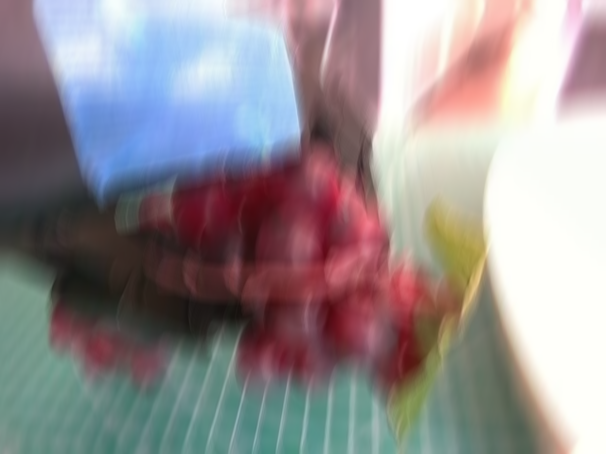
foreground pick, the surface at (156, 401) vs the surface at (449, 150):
the surface at (156, 401)
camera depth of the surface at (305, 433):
6.1 inches
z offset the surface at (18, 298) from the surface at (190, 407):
2.6 inches
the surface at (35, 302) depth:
9.1 inches
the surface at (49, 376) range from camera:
7.5 inches
